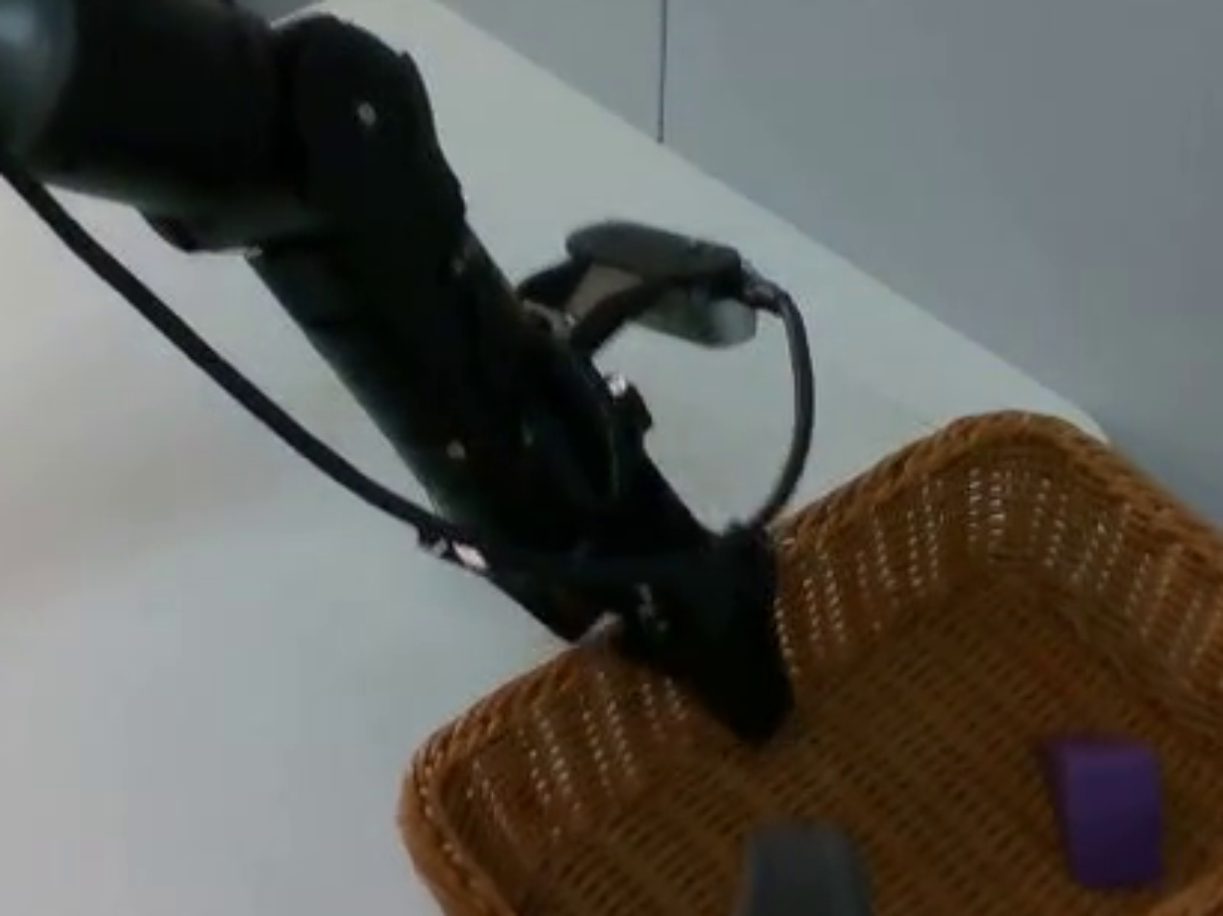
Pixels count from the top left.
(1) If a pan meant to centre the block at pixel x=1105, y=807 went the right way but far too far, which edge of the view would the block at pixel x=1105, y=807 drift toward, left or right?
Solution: left
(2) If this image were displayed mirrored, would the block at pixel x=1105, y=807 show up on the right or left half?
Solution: left
